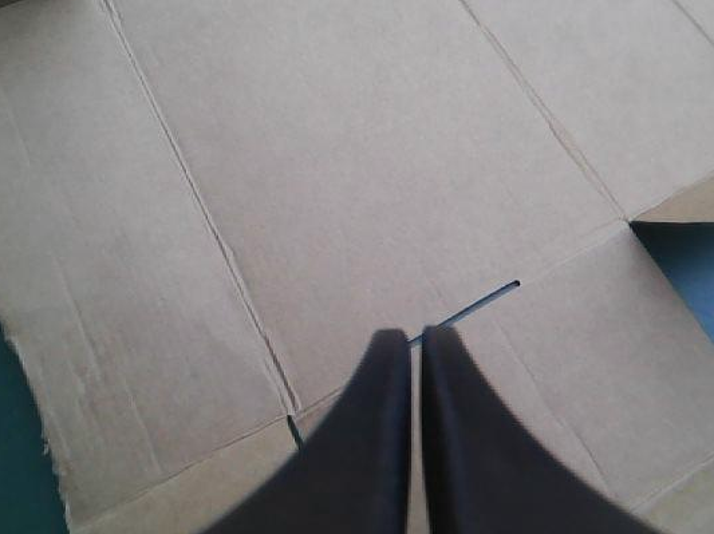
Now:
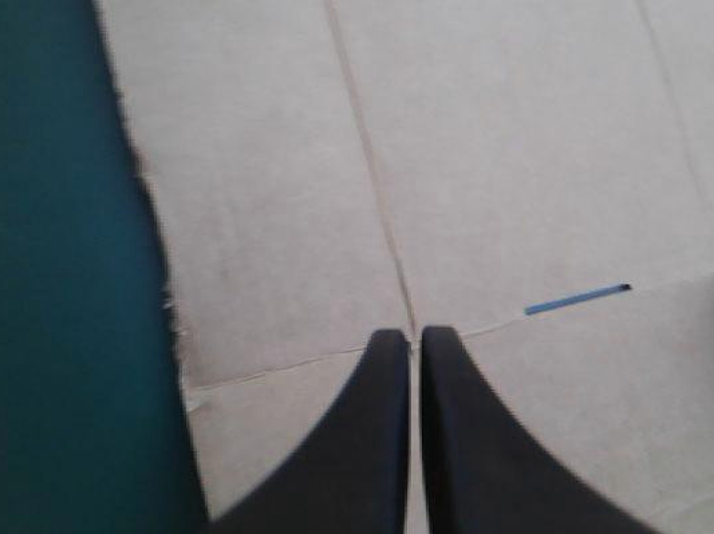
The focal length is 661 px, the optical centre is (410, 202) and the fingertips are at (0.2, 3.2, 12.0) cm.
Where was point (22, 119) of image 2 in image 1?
out of view
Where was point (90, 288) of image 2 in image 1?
out of view
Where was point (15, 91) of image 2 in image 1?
out of view
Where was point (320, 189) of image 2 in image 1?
[175, 296]
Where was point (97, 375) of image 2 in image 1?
out of view
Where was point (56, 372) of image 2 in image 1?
out of view
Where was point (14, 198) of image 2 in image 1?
out of view
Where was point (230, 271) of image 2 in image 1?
[97, 401]
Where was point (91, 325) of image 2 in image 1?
out of view
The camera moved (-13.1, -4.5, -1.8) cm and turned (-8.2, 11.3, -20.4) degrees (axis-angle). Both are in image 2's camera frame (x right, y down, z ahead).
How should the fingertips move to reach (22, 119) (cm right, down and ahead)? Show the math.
Match in image 1: out of view, so can't triangulate
Estimated depth ≈ 26.7 cm
Right of the camera ≈ -15.5 cm
Down from the camera ≈ -3.3 cm
From the fingertips = (right, down, depth) - fingertips = (-15.5, -3.3, 26.7) - (0.2, 3.2, 12.0) = (-15.7, -6.5, 14.7) cm
Between the fingers? no
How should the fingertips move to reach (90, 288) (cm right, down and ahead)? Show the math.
Match in image 1: out of view, so can't triangulate
Estimated depth ≈ 26.5 cm
Right of the camera = (x - centre x) * depth / focal length = (90 - 410) * 26.5 / 661 = -12.8 cm
Down from the camera = (y - centre y) * depth / focal length = (288 - 202) * 26.5 / 661 = 3.4 cm
From the fingertips = (right, down, depth) - fingertips = (-12.8, 3.4, 26.5) - (0.2, 3.2, 12.0) = (-13.0, 0.2, 14.5) cm
Between the fingers? no
